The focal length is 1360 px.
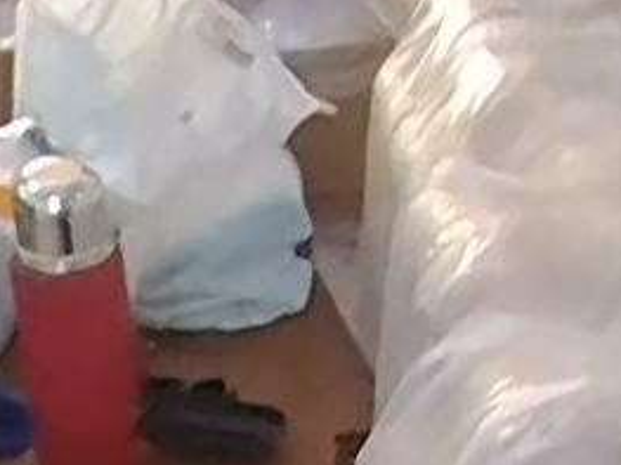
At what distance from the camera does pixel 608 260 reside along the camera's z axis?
2.415 ft

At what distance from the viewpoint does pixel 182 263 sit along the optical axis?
3.823 ft

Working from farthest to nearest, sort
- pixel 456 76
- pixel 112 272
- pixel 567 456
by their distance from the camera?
pixel 456 76 → pixel 112 272 → pixel 567 456

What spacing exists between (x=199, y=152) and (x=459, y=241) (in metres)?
0.39

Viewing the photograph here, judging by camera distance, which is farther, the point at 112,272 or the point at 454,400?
the point at 112,272

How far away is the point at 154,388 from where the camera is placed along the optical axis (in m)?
1.09

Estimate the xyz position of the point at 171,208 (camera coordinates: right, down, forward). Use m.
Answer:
(-0.114, -0.019, 1.110)

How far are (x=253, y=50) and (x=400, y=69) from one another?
14.8cm

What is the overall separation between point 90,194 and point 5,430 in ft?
0.71

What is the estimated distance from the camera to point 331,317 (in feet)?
4.08

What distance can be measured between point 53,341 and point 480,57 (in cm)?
38.8

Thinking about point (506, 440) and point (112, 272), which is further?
point (112, 272)

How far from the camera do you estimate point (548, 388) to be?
657mm

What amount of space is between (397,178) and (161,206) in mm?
206

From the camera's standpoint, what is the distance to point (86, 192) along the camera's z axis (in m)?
0.91

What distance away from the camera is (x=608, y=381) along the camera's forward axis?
0.66m

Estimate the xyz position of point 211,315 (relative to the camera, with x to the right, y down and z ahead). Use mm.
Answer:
(-89, 74, 1212)

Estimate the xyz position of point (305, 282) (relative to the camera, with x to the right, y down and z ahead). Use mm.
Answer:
(-5, 46, 1247)

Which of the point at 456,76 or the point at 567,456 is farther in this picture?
the point at 456,76

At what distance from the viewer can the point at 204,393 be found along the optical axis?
1095 mm

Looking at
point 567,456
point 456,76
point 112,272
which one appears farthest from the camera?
point 456,76

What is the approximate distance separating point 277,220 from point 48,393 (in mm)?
281

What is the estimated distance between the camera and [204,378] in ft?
3.67
